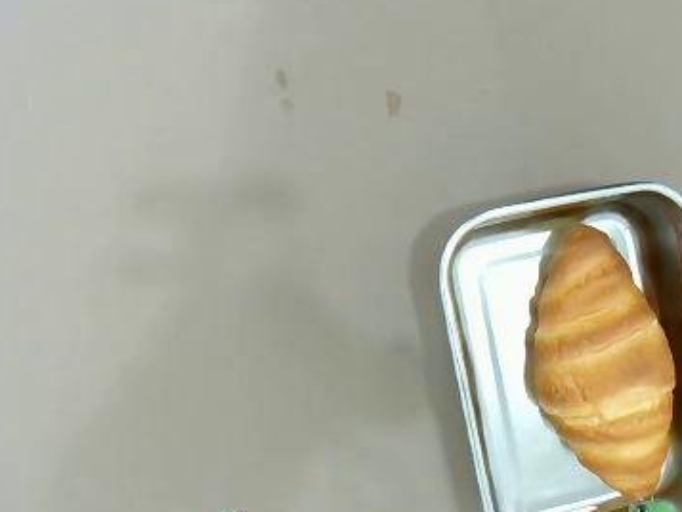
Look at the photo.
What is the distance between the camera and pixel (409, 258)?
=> roughly 13.9 inches
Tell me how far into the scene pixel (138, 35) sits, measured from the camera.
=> roughly 14.0 inches
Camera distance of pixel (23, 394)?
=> roughly 14.3 inches
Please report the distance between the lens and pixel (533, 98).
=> roughly 13.7 inches
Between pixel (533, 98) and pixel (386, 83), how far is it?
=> roughly 3.0 inches
